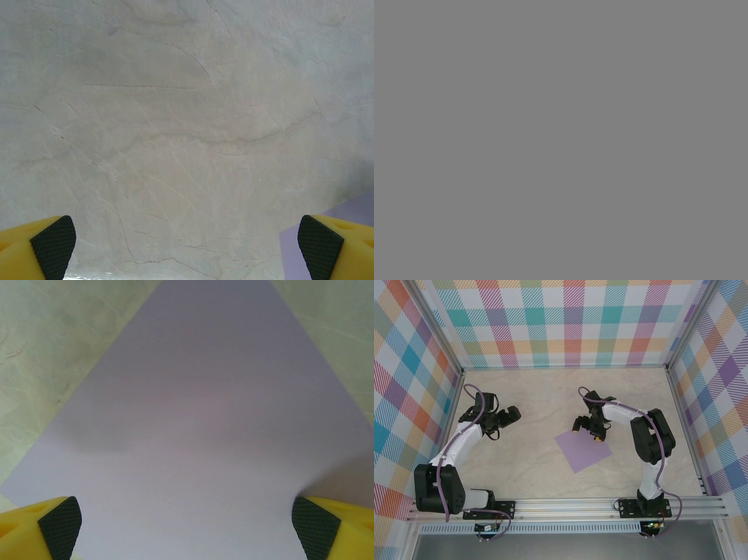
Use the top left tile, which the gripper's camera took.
1. depth of the paper located at (351, 210)
A) 32.6cm
B) 70.8cm
A) 32.6cm
2. I'd like the distance from the camera to the point at (48, 111).
A) 38.0cm
B) 17.6cm
B) 17.6cm
3. Depth order question: does the point at (43, 97) come after the point at (241, 179) going away from the camera?
A) Yes
B) No
B) No
4. From the camera's viewpoint, is the point at (16, 132) closer in than the point at (230, 50)?
A) No
B) Yes
B) Yes
5. the depth at the point at (339, 33)?
A) 31.7cm
B) 46.2cm
A) 31.7cm
6. Estimate the distance between the camera and the point at (314, 18).
A) 18.9cm
B) 12.0cm
C) 7.7cm
D) 29.7cm
D) 29.7cm
